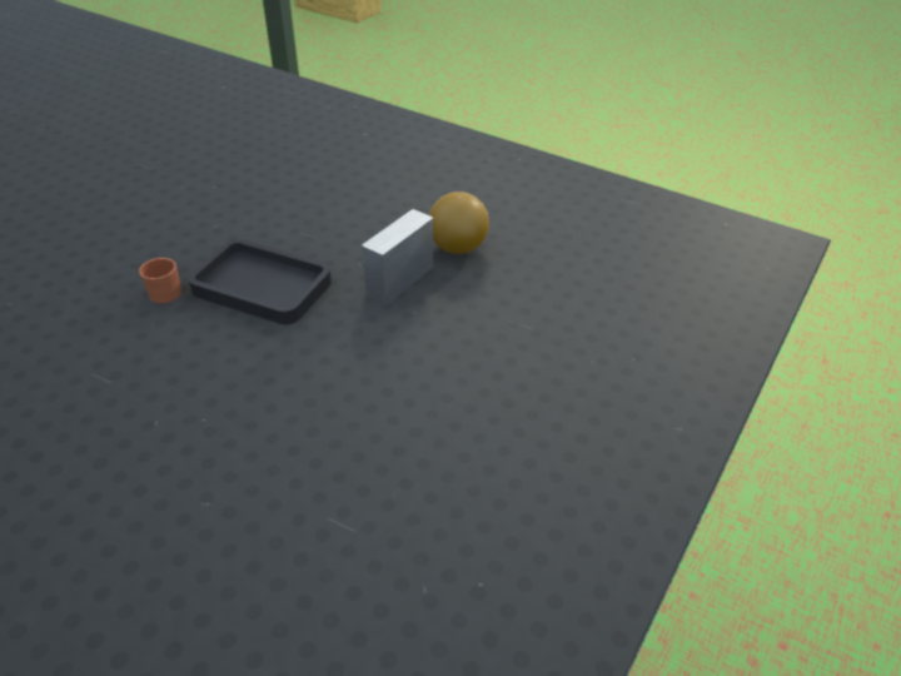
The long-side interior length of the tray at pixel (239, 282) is 11.4 centimeters.
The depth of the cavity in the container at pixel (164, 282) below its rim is 2.6 centimeters.
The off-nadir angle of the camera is 48°.
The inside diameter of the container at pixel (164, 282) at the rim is 3.2 centimeters.
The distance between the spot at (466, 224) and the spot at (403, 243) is 7.9 centimeters.
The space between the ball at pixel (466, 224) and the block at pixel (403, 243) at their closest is 1.2 centimeters.
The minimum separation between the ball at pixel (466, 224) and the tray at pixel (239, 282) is 11.5 centimeters.
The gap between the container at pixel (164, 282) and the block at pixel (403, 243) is 18.8 centimeters.
